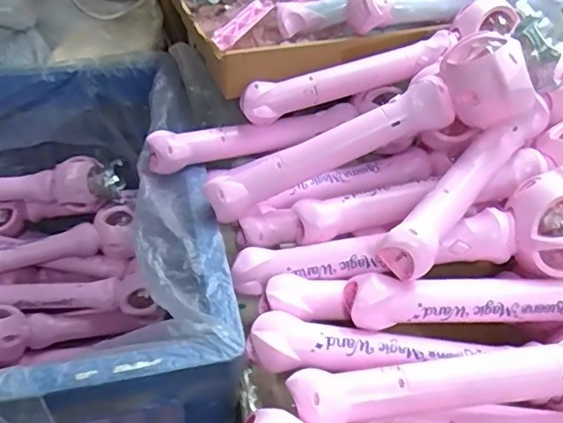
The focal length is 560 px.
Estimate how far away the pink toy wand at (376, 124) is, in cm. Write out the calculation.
Endpoints: (205, 185), (526, 64)
Real size ≈ 33.3 cm
Size in pixels = √((526 − 205)² + (185 − 64)²) = 343 px
Distance = focal length × real size ÷ size in pixels = 560 × 33.3 ÷ 343 = 54.4 cm
